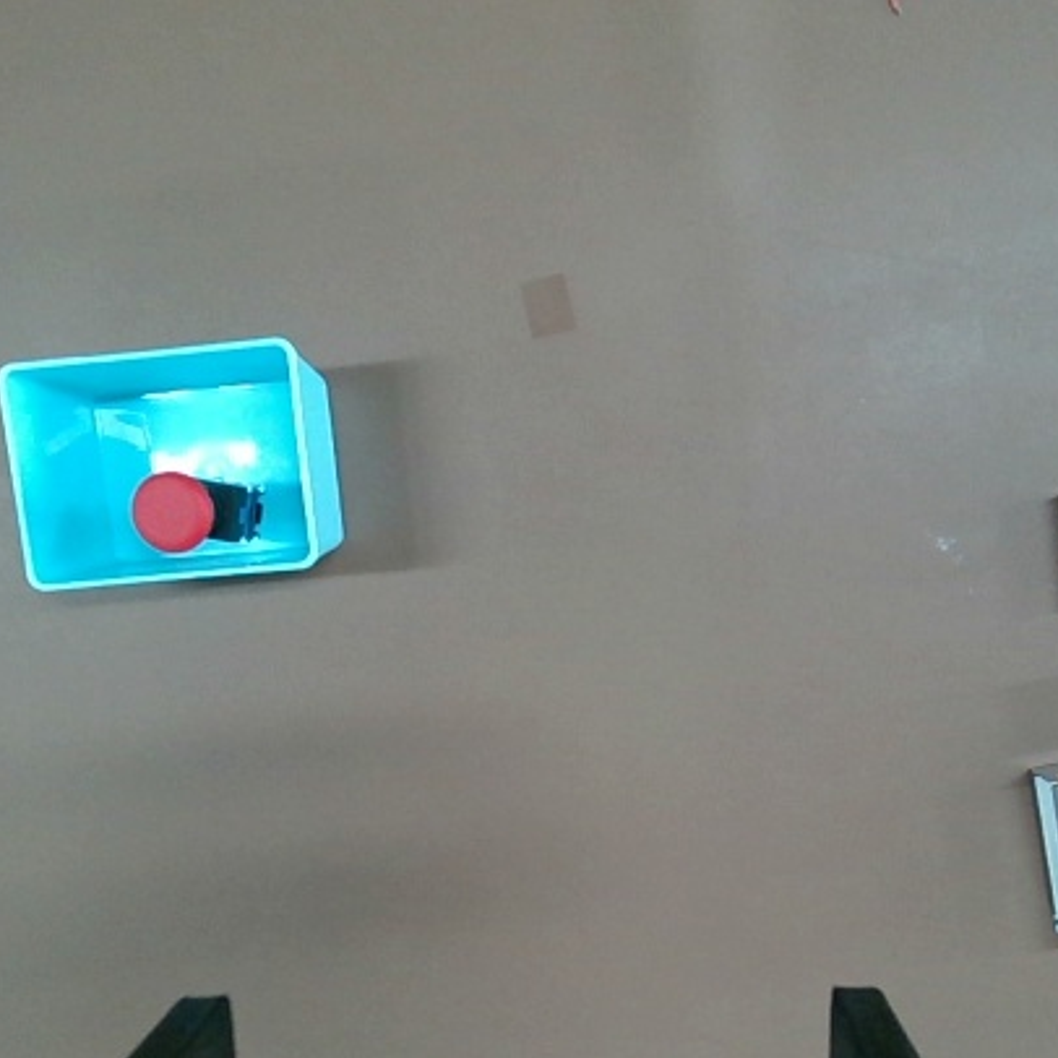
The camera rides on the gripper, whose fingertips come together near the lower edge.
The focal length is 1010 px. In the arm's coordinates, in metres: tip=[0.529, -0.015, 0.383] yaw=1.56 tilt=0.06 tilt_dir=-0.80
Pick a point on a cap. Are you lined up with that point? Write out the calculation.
Cap: at (170, 512)
Going straight down, the gripper lands at: (616, 652)
Offset right in the picture: about -0.205 m
Offset up in the picture: about 0.081 m
Picture right, in the arm's axes = (cos(yaw), sin(yaw)) = (cos(1.56), sin(1.56)) = (0.011, 1.000)
Picture up, in the arm's axes = (-sin(yaw), cos(yaw)) = (-1.000, 0.011)
Move = offset right * picture right + offset up * picture up = -0.205 * (0.011, 1.000) + 0.081 * (-1.000, 0.011) = (-0.083, -0.204) m
Target = tip + move = (0.529, -0.015) + (-0.083, -0.204) = (0.446, -0.219) m
Length of the move = sqrt((-0.083)^2 + (-0.204)^2) = 0.220 m
Lined up (within 0.02 m)? 0.220 >= 0.02, so no
